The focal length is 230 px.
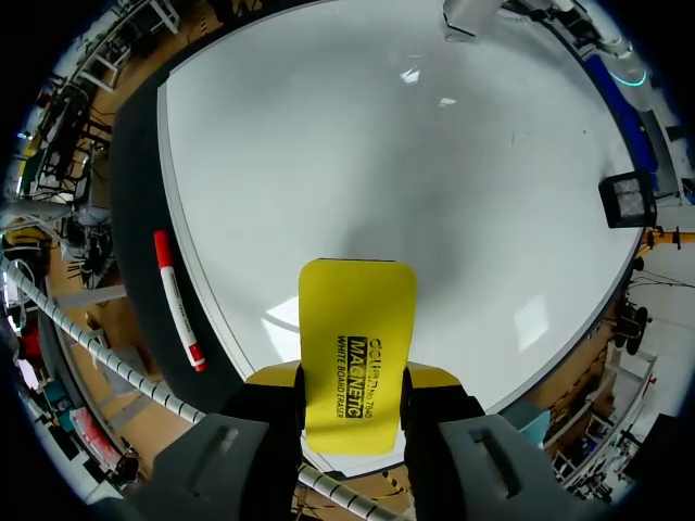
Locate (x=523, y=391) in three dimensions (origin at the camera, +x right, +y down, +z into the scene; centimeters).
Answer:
(20.5, 15.1, 18.6)

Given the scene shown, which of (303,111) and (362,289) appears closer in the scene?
(362,289)

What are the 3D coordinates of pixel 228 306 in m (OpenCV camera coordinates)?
(-0.106, 0.035, 0.172)

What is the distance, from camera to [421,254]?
0.567 ft

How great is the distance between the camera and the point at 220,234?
0.552ft

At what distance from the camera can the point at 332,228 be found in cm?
17.0

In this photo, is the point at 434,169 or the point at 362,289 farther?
the point at 434,169

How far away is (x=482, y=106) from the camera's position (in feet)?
0.545

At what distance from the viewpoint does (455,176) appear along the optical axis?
0.170 m

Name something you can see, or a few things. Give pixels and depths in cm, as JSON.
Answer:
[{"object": "yellow eraser", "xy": [357, 347], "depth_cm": 8.9}]

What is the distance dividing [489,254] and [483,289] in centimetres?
3.1

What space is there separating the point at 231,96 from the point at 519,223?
0.312 m

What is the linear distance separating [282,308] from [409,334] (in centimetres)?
11.5

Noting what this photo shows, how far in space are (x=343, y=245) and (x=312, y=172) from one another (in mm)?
64

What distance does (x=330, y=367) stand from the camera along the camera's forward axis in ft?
0.293

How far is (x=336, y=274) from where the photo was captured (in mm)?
89

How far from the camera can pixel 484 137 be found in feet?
0.552
